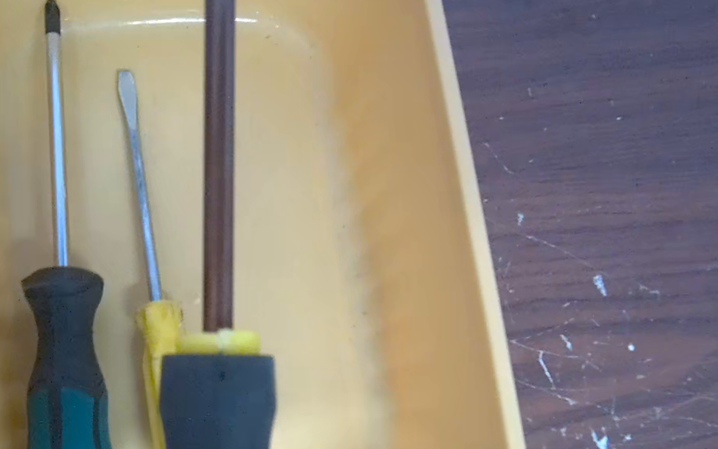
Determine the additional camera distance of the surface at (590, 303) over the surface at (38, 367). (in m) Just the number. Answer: 0.127
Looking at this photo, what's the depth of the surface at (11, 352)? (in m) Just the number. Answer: 0.162
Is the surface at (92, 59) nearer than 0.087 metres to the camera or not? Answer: no
